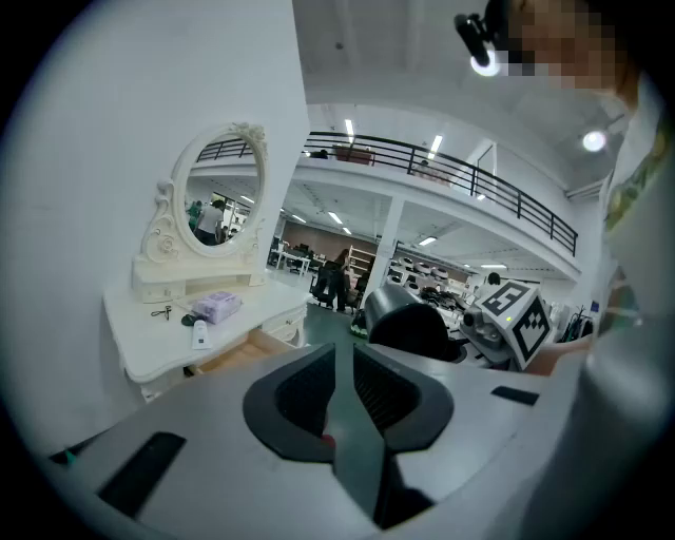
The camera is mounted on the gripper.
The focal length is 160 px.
Question: Compute the depth of the spot at (407, 135) in camera coordinates. Answer in m. Just the number.
Answer: 3.02

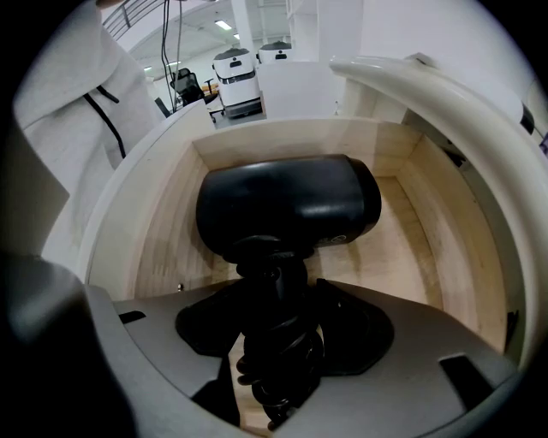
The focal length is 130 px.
Question: Compute the depth of the spot at (313, 130) in camera coordinates. Answer in m. Just the number.
Answer: 0.10

